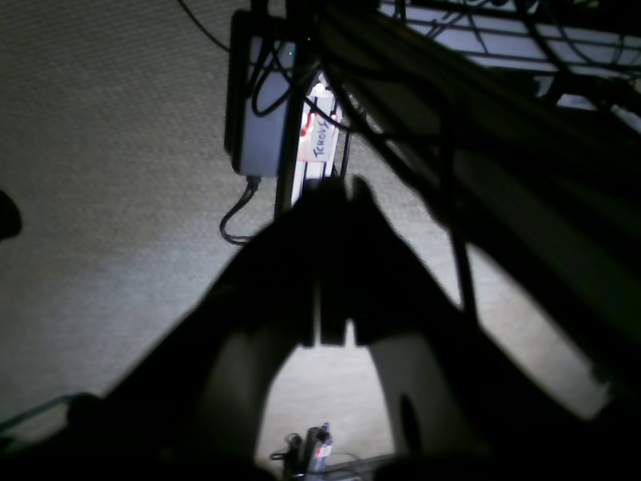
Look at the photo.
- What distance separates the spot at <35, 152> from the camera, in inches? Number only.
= 24.4
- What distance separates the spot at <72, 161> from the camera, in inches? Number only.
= 25.2
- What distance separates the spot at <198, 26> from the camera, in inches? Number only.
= 22.7
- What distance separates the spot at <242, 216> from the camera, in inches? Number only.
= 30.1
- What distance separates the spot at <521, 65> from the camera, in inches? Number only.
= 21.2
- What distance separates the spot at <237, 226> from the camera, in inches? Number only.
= 30.5
